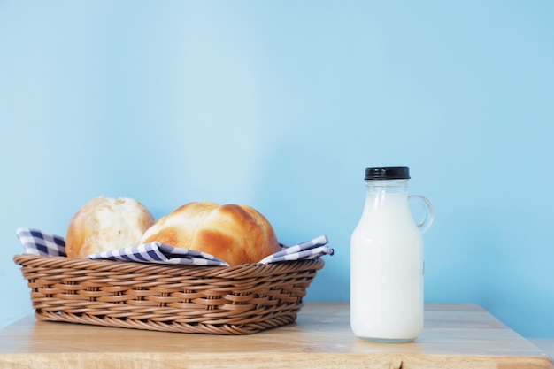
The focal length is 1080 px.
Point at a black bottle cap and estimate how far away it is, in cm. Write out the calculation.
Position in the image: (388, 172)
Edge pixels: (365, 173), (409, 172)
Apparent span = √((409 − 365)² + (173 − 172)²) = 44 px
Physical span ≈ 4.1 cm
Distance from the camera = focal length × physical span ÷ apparent span = 1080 × 4.1 ÷ 44 = 100.6 cm
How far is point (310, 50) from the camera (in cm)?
132.7
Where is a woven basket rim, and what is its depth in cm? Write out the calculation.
Position in the image: (165, 267)
Edge pixels: (13, 259), (321, 267)
Apparent span = √((321 − 13)² + (267 − 259)²) = 308 px
Physical span ≈ 30.1 cm
Distance from the camera = focal length × physical span ÷ apparent span = 1080 × 30.1 ÷ 308 = 105.5 cm
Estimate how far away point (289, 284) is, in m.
1.10
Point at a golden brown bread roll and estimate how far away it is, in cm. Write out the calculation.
Position in the image: (217, 232)
Edge pixels: (153, 225), (275, 239)
Apparent span = √((275 − 153)² + (239 − 225)²) = 123 px
Physical span ≈ 12.5 cm
Distance from the camera = focal length × physical span ÷ apparent span = 1080 × 12.5 ÷ 123 = 109.8 cm
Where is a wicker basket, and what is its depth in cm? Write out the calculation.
Position in the image: (168, 295)
Edge pixels: (30, 287), (301, 297)
Apparent span = √((301 − 30)² + (297 − 287)²) = 271 px
Physical span ≈ 26.8 cm
Distance from the camera = focal length × physical span ÷ apparent span = 1080 × 26.8 ÷ 271 = 106.8 cm
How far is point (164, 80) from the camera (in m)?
1.35
